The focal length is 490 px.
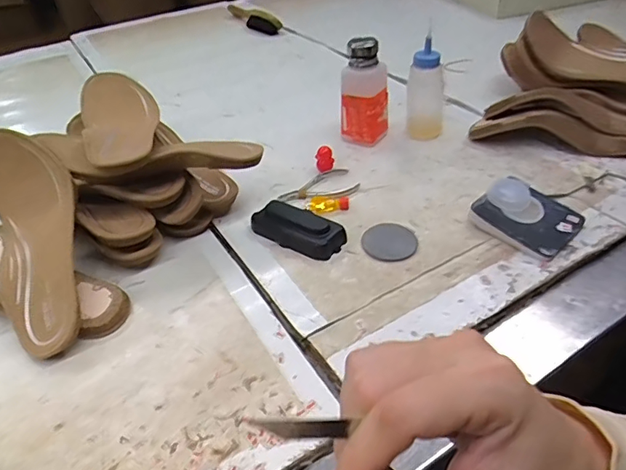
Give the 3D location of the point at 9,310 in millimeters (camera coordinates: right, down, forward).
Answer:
(-277, 69, 444)

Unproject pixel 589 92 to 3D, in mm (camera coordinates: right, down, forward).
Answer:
(403, -207, 710)

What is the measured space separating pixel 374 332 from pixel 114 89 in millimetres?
462

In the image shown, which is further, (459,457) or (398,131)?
(398,131)

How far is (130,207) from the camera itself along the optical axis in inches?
20.81

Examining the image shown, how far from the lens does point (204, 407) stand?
1.283ft

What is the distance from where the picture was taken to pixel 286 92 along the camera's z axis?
0.88 m

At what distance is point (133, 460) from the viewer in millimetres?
359

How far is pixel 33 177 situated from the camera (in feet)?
1.63

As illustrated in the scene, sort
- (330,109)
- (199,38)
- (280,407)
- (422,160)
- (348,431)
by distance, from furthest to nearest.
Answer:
(199,38)
(330,109)
(422,160)
(280,407)
(348,431)

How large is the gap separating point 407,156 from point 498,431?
52.8 centimetres

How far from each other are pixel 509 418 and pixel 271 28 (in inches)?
42.93

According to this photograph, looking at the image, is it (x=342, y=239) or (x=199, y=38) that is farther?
(x=199, y=38)

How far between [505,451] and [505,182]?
42.7 centimetres

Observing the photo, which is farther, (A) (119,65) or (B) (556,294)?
(A) (119,65)

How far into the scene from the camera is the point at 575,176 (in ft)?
1.96

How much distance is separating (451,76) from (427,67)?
28.3 centimetres

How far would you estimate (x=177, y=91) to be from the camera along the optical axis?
88.9cm

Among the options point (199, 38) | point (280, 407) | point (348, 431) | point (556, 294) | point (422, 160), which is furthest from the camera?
point (199, 38)

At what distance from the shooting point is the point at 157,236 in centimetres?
53.2

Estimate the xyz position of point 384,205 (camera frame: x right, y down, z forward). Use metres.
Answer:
(0.086, -0.036, 0.587)

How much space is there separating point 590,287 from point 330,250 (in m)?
0.26

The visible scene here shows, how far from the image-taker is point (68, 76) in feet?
3.41
